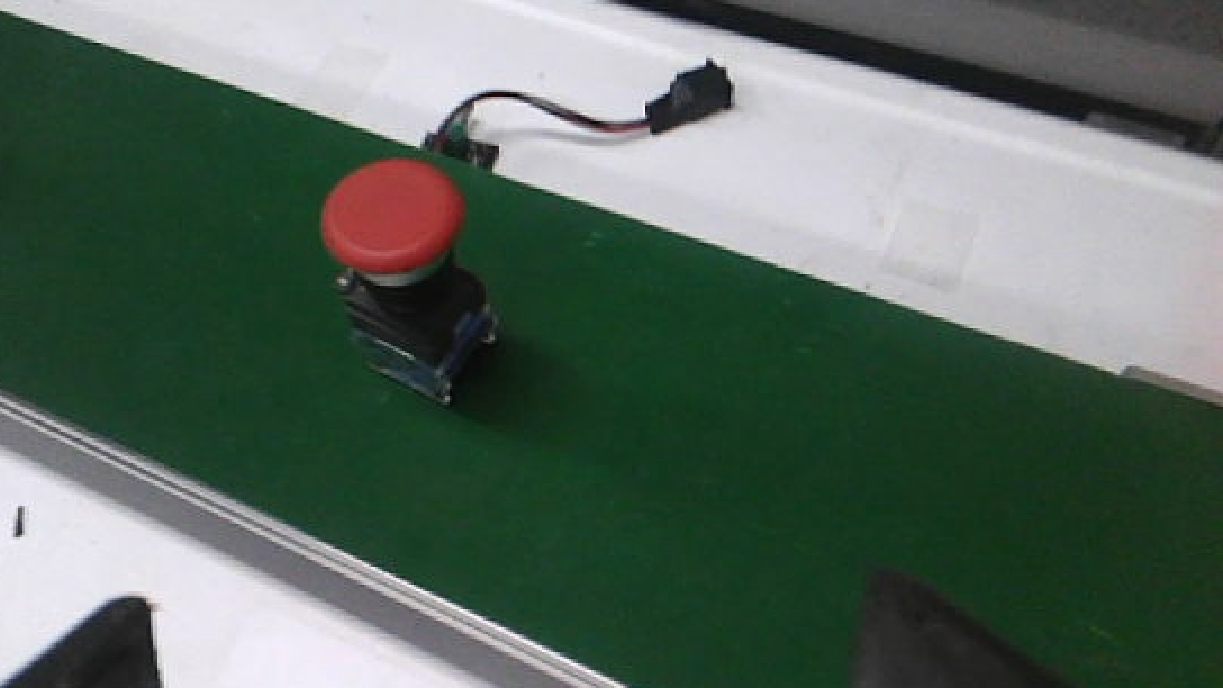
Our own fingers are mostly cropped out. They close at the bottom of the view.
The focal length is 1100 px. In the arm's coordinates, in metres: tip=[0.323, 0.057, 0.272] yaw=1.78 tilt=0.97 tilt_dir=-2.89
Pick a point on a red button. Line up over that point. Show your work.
Red button: pixel (394, 214)
Spot straight below the gripper: below the image
Offset right in the image ~ -0.036 m
Offset up in the image ~ 0.153 m
Image right, in the arm's axes = (cos(yaw), sin(yaw)) = (cos(1.78), sin(1.78)) = (-0.208, 0.978)
Image up, in the arm's axes = (-sin(yaw), cos(yaw)) = (-0.978, -0.208)
Move = offset right * image right + offset up * image up = -0.036 * (-0.208, 0.978) + 0.153 * (-0.978, -0.208) = (-0.142, -0.067) m
Goal = tip + move = (0.323, 0.057) + (-0.142, -0.067) = (0.181, -0.010) m
Length of the move = sqrt((-0.142)**2 + (-0.067)**2) = 0.157 m
Already lined up (within 0.02 m)? 0.157 >= 0.02, so no
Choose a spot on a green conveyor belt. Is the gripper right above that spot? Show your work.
Green conveyor belt: pixel (698, 432)
Spot straight below the gripper: below the image
Offset right in the image ~ 0.044 m
Offset up in the image ~ 0.133 m
Image right, in the arm's axes = (cos(yaw), sin(yaw)) = (cos(1.78), sin(1.78)) = (-0.208, 0.978)
Image up, in the arm's axes = (-sin(yaw), cos(yaw)) = (-0.978, -0.208)
Move = offset right * image right + offset up * image up = 0.044 * (-0.208, 0.978) + 0.133 * (-0.978, -0.208) = (-0.139, 0.015) m
Goal = tip + move = (0.323, 0.057) + (-0.139, 0.015) = (0.184, 0.072) m
Length of the move = sqrt((-0.139)**2 + 0.015**2) = 0.140 m
Lined up (within 0.02 m)? 0.140 >= 0.02, so no
